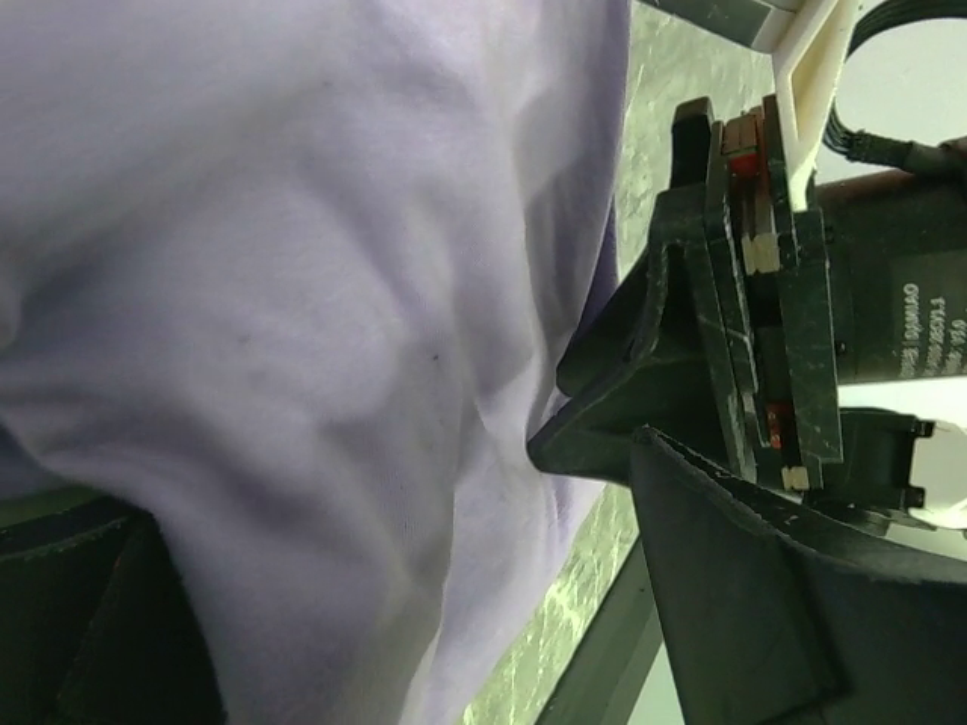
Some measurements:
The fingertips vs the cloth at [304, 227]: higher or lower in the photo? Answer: The fingertips are lower in the photo.
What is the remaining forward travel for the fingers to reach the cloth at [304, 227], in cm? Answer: That'd be 2 cm.
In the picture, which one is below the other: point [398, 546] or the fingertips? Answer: Point [398, 546] appears below the fingertips in the picture.
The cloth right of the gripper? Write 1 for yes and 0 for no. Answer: 0
